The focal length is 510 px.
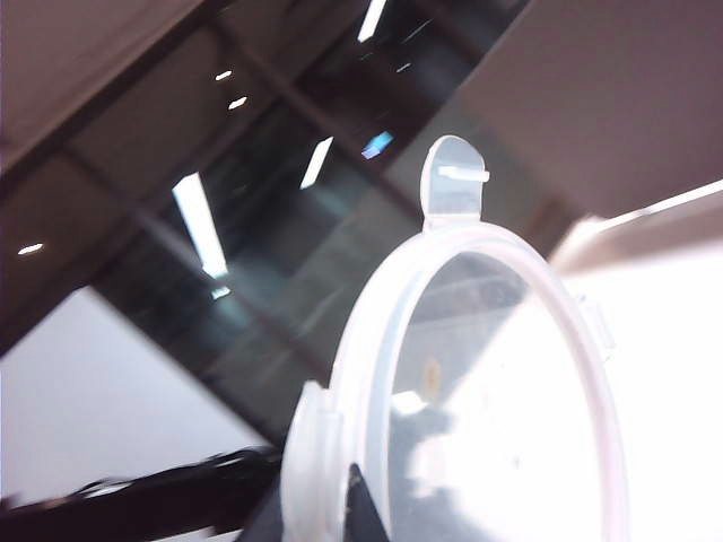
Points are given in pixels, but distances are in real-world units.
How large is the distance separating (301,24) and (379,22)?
51.3cm

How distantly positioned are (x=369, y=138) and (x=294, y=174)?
546mm

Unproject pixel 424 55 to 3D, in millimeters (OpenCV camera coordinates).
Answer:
(371, -1410, 3404)

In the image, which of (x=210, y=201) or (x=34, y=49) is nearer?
(x=34, y=49)

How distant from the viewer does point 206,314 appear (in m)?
3.023

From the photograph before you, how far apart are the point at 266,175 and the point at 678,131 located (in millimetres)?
2821

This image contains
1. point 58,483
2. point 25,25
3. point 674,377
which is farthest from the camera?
point 25,25

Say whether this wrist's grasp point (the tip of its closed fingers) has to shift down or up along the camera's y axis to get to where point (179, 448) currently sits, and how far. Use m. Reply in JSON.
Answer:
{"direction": "down", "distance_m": 0.383}

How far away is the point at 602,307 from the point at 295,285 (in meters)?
2.522

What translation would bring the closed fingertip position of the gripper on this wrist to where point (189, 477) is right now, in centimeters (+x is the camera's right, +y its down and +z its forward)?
(-16.3, 16.3, 40.1)

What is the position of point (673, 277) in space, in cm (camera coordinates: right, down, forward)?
(36.5, 0.9, 61.6)

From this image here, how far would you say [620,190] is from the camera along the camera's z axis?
28.84 inches

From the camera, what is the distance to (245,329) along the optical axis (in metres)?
3.036

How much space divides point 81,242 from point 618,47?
2915 millimetres

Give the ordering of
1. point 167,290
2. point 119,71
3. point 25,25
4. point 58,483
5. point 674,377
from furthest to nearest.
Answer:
1. point 167,290
2. point 119,71
3. point 25,25
4. point 58,483
5. point 674,377

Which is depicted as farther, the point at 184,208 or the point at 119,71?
the point at 184,208

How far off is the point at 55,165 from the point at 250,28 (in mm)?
1309

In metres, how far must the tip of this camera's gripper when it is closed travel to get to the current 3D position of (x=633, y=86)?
0.591

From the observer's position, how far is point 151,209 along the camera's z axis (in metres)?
3.053

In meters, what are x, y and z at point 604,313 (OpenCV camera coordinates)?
(0.316, 0.059, 0.689)

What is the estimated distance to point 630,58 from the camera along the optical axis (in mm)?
522

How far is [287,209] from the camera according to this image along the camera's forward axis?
125.15 inches

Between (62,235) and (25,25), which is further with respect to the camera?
(62,235)

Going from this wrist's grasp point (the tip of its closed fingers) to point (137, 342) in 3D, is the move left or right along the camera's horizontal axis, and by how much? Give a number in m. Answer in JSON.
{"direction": "left", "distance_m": 0.544}

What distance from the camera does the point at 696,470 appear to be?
1.319 ft

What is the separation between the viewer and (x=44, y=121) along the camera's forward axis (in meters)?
2.306

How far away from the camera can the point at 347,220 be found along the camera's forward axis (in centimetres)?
319.1
